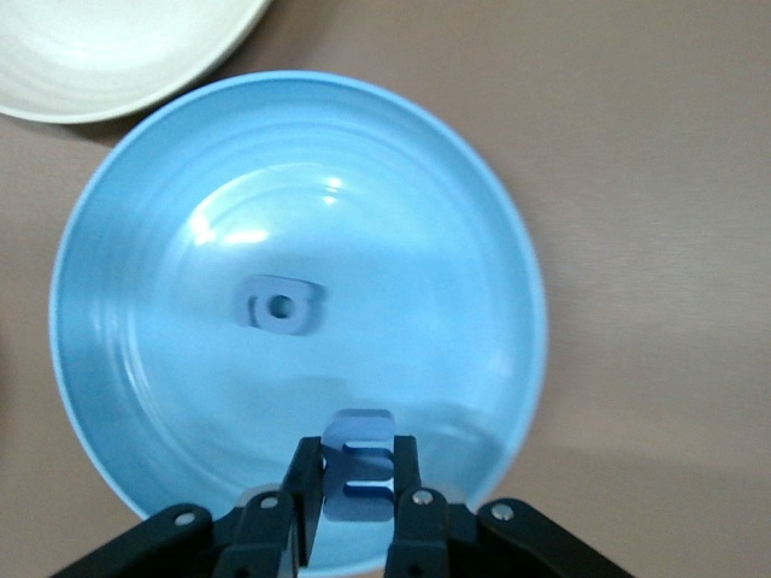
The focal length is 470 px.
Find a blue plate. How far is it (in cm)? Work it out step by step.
Location: (274, 198)
Endpoints: (50, 303), (540, 280)
Size in the image = sqrt((540 - 50)^2 + (303 - 280)^2) = 491 px
Real size ≈ 20.1 cm
Depth = focal length * real size / size in the image = 470 * 20.1 / 491 = 19.2 cm
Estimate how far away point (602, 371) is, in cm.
19.7
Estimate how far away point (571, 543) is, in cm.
9.7
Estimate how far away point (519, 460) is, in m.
0.202
